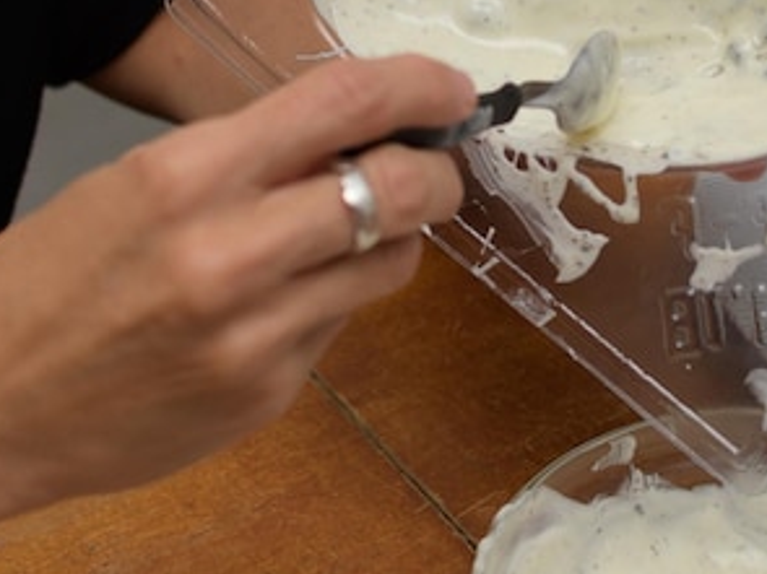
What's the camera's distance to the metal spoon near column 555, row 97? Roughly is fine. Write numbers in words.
Eighty-two centimetres

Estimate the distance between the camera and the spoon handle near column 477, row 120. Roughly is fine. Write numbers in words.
Seventy-seven centimetres

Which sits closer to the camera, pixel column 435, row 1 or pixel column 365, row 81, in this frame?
Pixel column 365, row 81

